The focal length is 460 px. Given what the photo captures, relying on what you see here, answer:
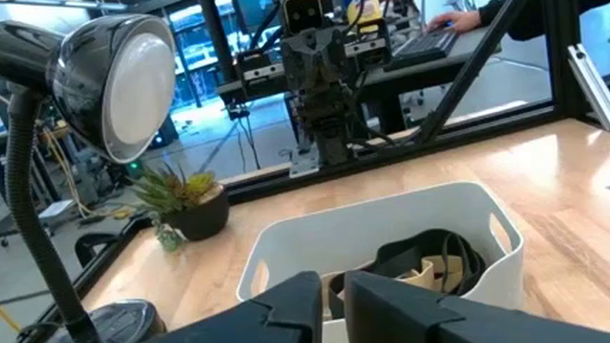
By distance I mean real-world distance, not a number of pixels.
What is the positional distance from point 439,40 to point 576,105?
0.630 metres

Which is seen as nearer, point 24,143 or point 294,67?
point 24,143

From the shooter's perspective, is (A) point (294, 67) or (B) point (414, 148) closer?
(A) point (294, 67)

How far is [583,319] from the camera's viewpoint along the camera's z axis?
1.058 feet

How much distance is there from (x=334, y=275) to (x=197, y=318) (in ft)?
0.505

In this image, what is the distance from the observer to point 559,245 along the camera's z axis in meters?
0.414

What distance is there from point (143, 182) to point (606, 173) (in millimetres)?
576

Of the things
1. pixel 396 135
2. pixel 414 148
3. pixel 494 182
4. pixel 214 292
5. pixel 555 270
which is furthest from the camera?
pixel 396 135

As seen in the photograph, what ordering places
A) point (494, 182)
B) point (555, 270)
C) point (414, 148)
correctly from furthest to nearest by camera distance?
1. point (414, 148)
2. point (494, 182)
3. point (555, 270)

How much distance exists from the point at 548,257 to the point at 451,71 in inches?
32.17

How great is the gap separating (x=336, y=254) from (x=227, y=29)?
1071mm

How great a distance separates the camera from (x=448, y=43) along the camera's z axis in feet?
4.049

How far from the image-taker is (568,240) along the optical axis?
417 millimetres

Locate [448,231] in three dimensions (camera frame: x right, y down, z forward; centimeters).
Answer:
(12.0, 5.1, 38.8)

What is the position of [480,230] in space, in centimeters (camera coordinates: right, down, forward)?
(14.5, 5.0, 38.6)

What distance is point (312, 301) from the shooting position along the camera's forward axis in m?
0.083

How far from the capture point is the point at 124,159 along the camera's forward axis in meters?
0.394

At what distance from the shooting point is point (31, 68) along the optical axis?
382mm

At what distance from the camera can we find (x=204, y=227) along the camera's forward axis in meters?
0.653

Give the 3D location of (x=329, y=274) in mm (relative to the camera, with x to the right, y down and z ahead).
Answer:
(23, 97, 429)

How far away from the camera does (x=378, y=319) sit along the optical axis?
7.8 cm

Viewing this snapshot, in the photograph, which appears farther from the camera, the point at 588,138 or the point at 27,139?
the point at 588,138

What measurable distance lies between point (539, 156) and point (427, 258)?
321 mm
